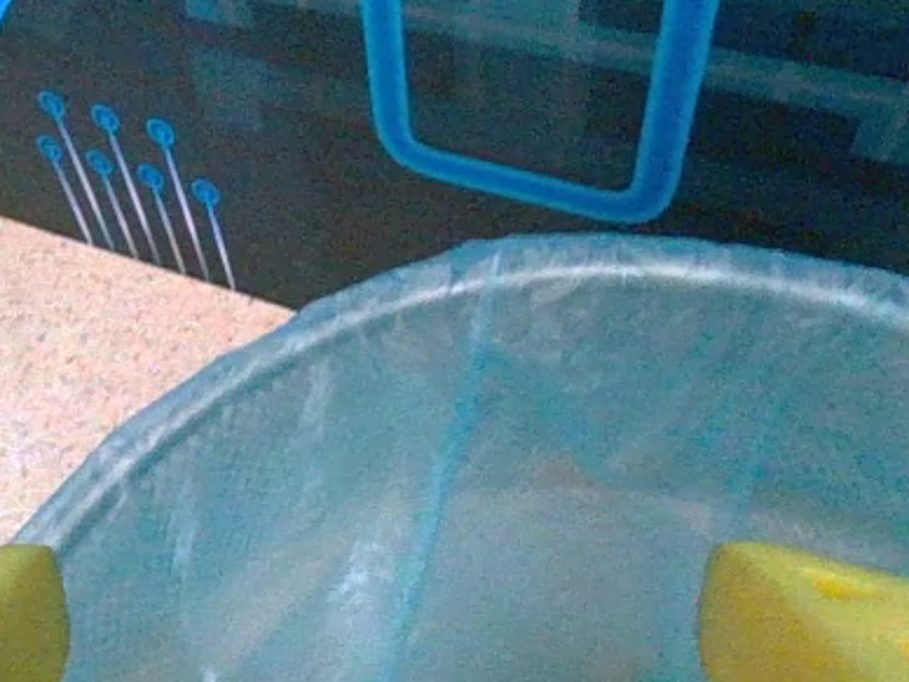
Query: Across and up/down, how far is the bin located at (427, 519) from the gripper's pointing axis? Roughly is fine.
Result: Move 0.01 m right and 0.10 m down.
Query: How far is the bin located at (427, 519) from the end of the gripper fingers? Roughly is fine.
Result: About 0.15 m from the bin located at (427, 519).
